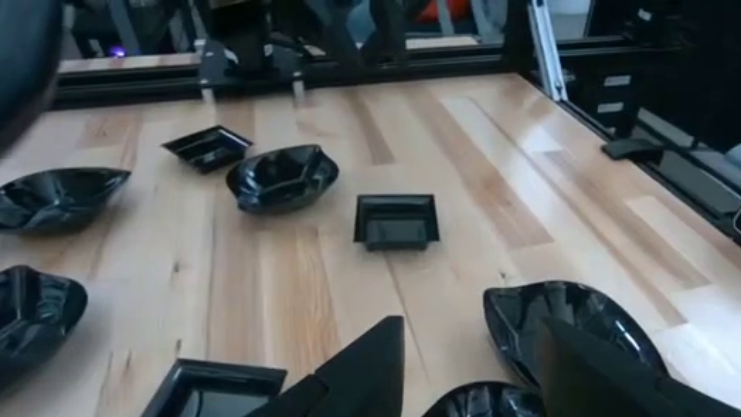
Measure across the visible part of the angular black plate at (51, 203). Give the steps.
Physical span ≈ 5.1 cm
Edge pixels: (52, 170), (52, 233)
Span in pixels = 233 - 170 = 63 px
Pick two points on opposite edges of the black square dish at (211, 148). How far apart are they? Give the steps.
Physical span ≈ 6.2 cm
Edge pixels: (180, 160), (244, 138)
Span in pixels = √((244 - 180)² + (160 - 138)²) = 68 px
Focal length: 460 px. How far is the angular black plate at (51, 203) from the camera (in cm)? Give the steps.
Depth = focal length · physical span / span in pixels = 460 · 5.1 / 63 = 37.2 cm
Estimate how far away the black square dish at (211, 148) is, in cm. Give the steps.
Depth = focal length · physical span / span in pixels = 460 · 6.2 / 68 = 41.9 cm
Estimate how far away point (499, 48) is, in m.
0.667
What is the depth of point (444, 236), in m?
0.362
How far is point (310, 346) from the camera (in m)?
0.276
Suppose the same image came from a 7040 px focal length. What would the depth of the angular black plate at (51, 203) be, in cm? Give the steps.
Depth = focal length · physical span / span in pixels = 7040 · 5.1 / 63 = 569.9 cm
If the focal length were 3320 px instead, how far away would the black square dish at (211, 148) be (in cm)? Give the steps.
Depth = focal length · physical span / span in pixels = 3320 · 6.2 / 68 = 302.7 cm
